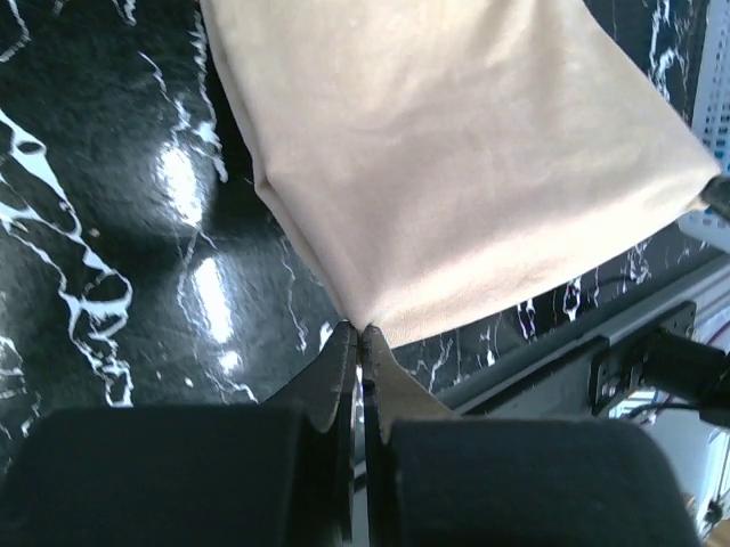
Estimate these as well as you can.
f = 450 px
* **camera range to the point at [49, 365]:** 18.5 cm
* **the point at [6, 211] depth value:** 16.6 cm
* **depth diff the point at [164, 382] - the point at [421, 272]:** 5.3 cm
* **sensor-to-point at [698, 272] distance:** 53.3 cm
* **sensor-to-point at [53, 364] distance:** 18.6 cm
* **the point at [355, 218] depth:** 16.6 cm
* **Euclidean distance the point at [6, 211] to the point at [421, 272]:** 15.7 cm
